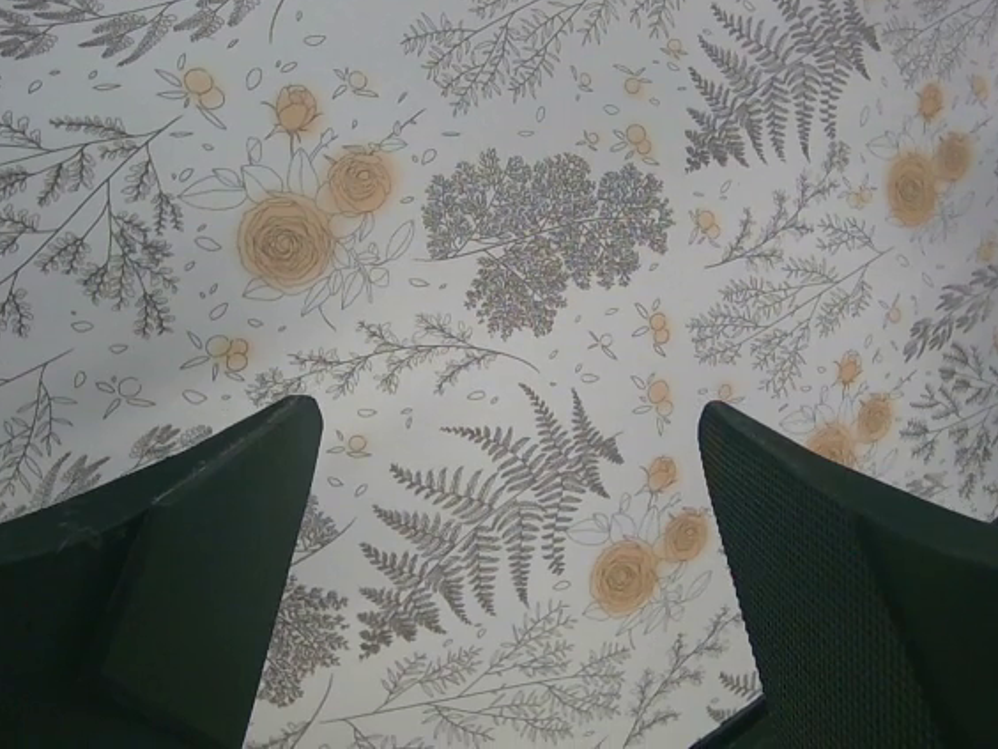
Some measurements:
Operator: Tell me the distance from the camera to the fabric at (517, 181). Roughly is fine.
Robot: approx. 329 mm
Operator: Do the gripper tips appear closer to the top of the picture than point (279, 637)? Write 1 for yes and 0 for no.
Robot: 1
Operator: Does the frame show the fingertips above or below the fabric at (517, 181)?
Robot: below
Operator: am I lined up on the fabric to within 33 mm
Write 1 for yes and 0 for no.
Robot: 0
